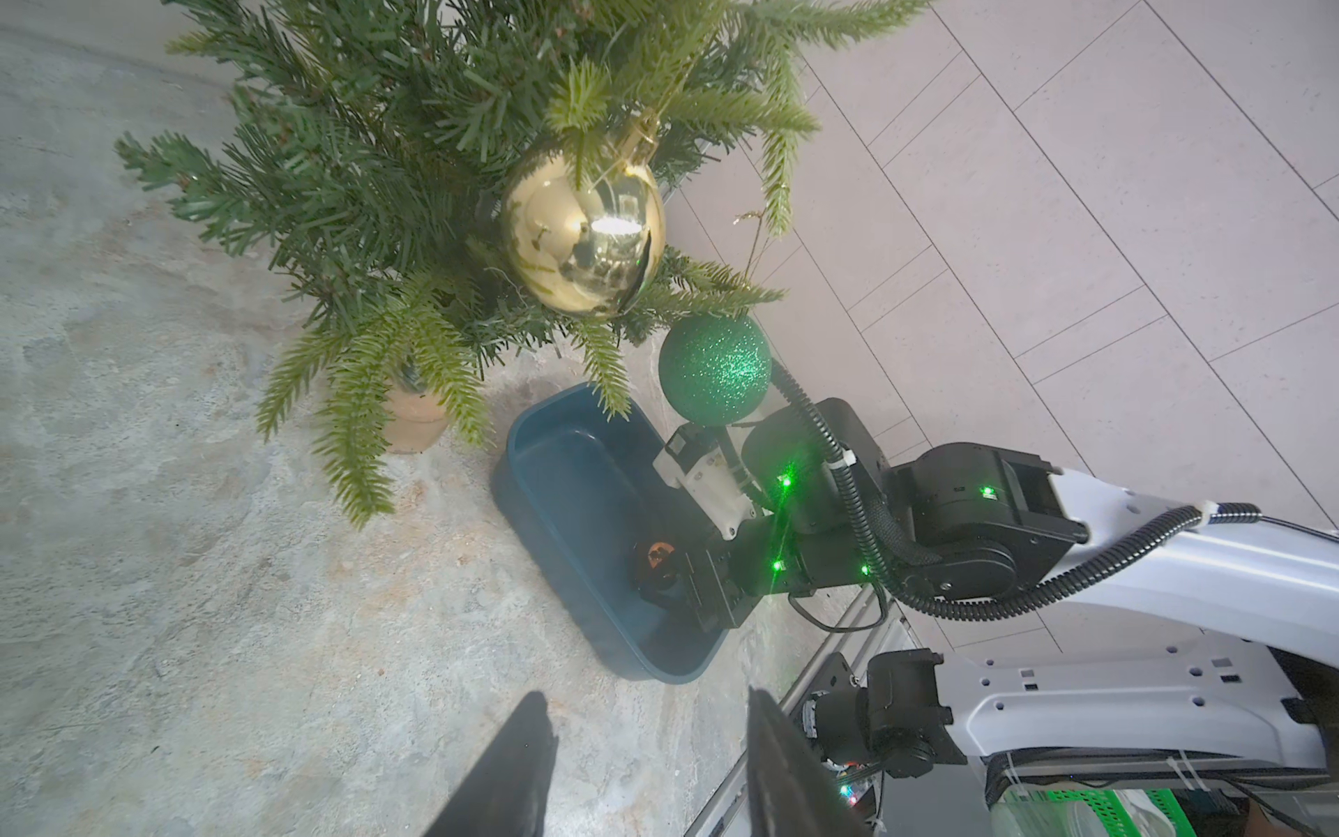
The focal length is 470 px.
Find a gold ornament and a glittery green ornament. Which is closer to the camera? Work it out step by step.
Gold ornament: pixel (583, 236), depth ≈ 15.2 cm
Glittery green ornament: pixel (713, 353), depth ≈ 21.8 cm
Compare the depths: 15.2 < 21.8
Answer: gold ornament
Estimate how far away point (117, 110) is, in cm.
34.8
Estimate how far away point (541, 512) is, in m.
0.354
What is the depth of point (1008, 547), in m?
0.254
